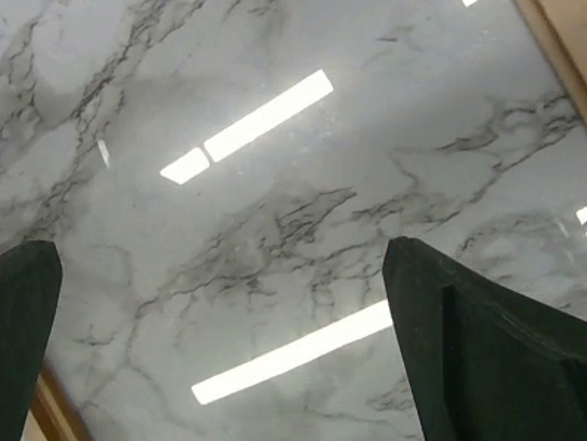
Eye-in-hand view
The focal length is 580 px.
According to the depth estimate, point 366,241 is 257 millimeters from the camera.
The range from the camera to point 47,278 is 137 millimeters.
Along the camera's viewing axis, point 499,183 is 234 millimeters out.
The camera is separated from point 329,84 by 243 millimeters.
